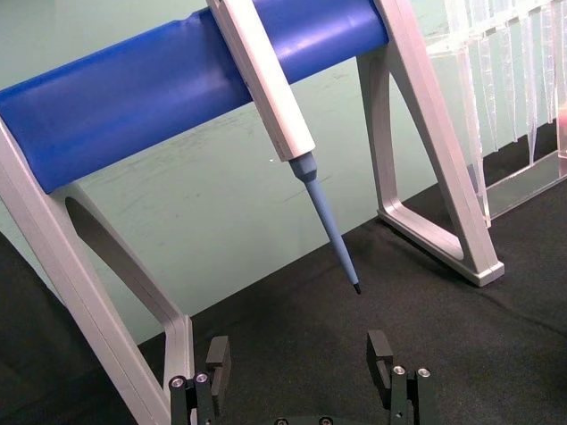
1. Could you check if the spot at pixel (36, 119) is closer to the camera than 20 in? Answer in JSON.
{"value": true}
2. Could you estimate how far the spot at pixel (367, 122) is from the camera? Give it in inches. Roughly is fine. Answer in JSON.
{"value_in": 14}
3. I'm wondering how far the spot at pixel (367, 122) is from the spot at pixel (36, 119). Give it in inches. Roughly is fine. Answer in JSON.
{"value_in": 11}
